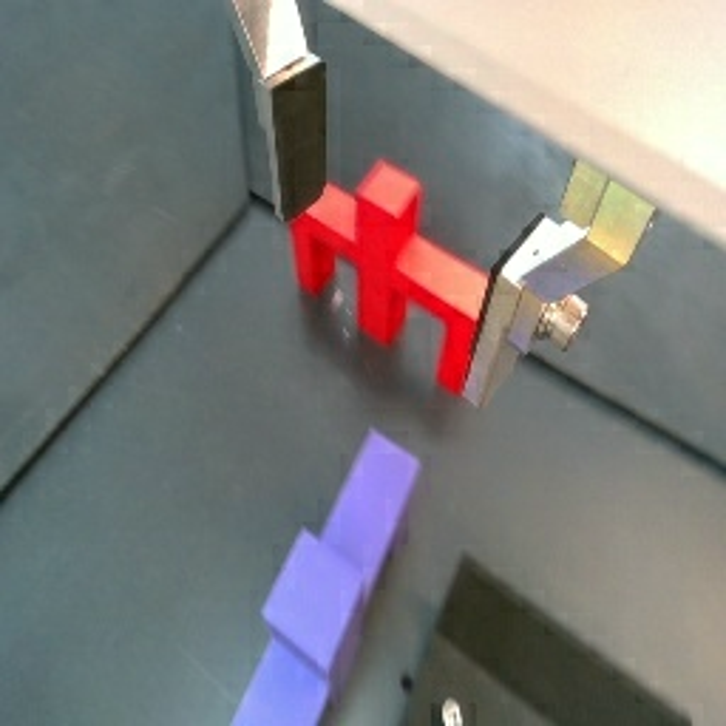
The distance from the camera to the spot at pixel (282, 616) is 6.7 in.
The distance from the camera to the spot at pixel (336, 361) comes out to 13.7 in.
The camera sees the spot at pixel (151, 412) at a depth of 12.9 in.
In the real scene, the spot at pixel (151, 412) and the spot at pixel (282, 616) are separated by 8.0 in, point to point.
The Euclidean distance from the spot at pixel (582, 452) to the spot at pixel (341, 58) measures 11.8 in.
